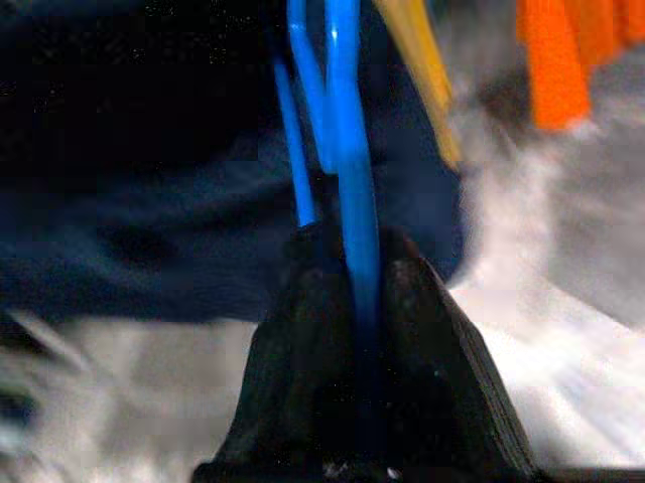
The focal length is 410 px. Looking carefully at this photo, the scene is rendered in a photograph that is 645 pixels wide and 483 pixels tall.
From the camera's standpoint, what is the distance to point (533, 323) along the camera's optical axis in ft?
2.660

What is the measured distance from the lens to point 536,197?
0.954 metres

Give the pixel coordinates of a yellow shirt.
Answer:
(423,70)

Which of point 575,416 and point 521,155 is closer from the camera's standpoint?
point 575,416

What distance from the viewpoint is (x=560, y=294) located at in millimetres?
814

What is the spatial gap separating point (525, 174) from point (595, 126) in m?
0.190

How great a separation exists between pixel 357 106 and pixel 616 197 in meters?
0.997

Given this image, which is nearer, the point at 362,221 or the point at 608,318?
the point at 362,221

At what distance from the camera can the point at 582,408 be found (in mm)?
694

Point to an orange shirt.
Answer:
(554, 55)

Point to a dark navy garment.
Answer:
(152,151)

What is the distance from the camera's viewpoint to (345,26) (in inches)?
2.97

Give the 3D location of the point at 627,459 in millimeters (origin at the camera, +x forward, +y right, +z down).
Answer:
(632, 473, 343)

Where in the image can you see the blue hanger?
(343, 151)

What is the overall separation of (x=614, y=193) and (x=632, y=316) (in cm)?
27.9

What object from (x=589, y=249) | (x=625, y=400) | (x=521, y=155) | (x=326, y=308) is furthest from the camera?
(x=521, y=155)

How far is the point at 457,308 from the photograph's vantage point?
0.231 feet

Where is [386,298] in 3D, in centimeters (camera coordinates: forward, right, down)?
(6.9, 1.1, 1.0)

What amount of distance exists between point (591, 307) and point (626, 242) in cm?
15.9

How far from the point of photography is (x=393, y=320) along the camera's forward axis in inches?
2.63

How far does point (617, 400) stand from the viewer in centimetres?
67.4
